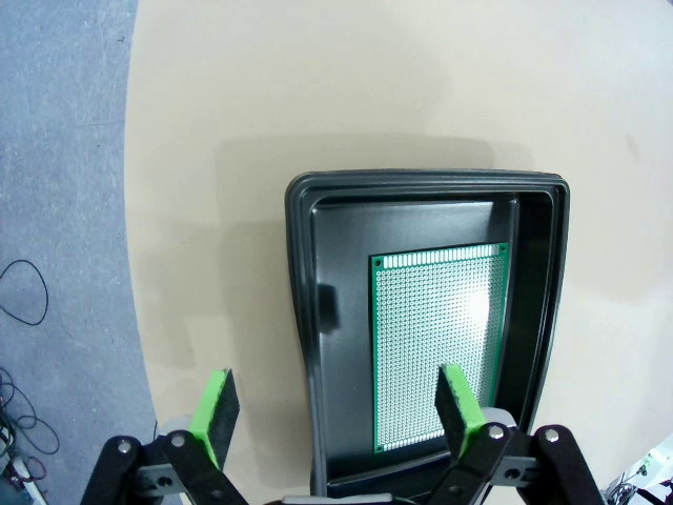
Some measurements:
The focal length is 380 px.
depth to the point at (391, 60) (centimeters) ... 16
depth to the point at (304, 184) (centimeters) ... 13
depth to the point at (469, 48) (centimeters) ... 17
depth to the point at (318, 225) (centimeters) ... 16
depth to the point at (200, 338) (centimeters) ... 16
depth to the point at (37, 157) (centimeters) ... 77
